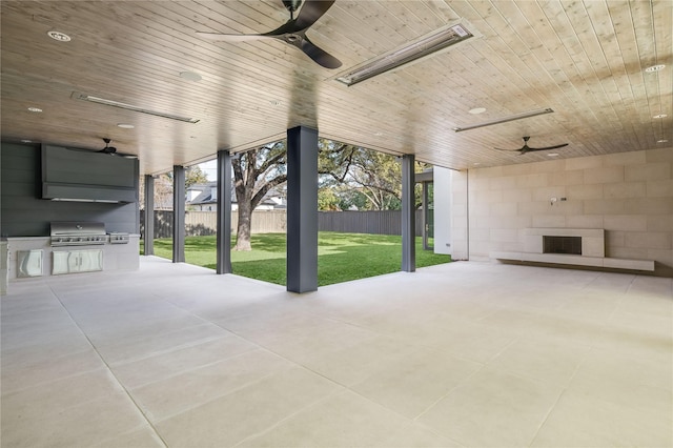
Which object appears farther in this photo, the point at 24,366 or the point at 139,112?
the point at 139,112

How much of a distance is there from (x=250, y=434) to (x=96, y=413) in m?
1.02

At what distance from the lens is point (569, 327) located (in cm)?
373

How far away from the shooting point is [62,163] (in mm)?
6988

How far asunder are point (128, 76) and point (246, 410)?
364 cm

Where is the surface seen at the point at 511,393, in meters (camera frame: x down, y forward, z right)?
(1.16, 2.31, 1.20)

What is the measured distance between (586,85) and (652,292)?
3920mm

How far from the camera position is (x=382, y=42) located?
3049 mm

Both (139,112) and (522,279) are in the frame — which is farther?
(522,279)

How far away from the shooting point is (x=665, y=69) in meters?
3.62

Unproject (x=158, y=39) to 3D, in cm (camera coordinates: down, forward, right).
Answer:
(-162, 297, -157)

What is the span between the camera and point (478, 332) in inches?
140

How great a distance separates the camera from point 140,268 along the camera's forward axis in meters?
8.24

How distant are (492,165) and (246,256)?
785 centimetres

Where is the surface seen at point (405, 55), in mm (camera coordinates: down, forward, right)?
(-1670, 3340, 681)

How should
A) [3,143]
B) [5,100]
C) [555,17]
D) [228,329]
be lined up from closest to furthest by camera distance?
1. [555,17]
2. [228,329]
3. [5,100]
4. [3,143]

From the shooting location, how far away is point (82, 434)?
1.86 metres

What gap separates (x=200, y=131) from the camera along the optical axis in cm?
606

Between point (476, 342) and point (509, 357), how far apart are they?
38 cm

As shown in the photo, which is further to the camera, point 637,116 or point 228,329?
point 637,116

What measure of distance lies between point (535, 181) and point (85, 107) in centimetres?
990

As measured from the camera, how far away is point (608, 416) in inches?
80.2

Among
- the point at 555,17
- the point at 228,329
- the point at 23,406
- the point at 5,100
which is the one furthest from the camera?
the point at 5,100
